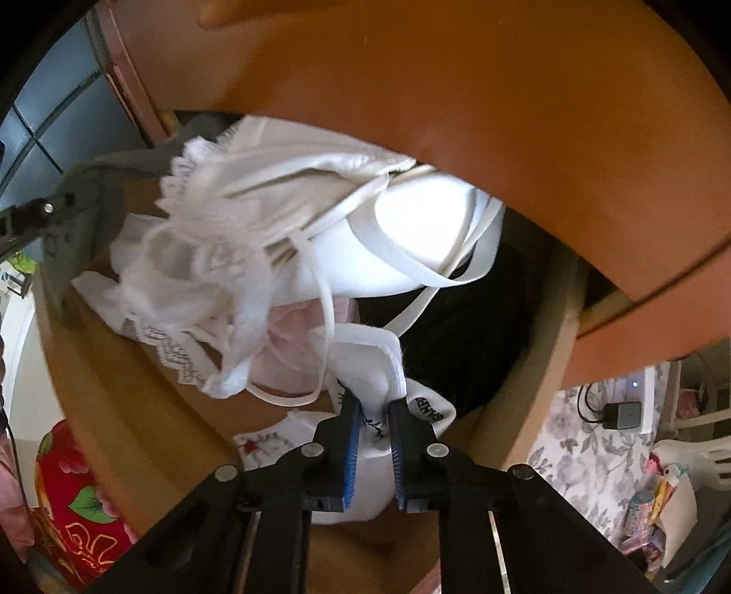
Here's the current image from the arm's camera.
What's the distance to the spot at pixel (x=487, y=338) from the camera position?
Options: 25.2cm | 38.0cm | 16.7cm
16.7cm
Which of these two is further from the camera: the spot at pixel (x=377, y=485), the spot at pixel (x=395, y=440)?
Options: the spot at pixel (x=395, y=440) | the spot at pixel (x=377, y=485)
the spot at pixel (x=377, y=485)
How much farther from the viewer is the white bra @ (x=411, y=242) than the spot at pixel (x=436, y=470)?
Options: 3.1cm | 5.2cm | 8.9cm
5.2cm
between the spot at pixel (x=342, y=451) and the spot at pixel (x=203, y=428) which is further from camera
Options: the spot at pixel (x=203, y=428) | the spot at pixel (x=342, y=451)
the spot at pixel (x=203, y=428)
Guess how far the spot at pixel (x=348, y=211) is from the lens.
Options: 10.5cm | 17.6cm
10.5cm
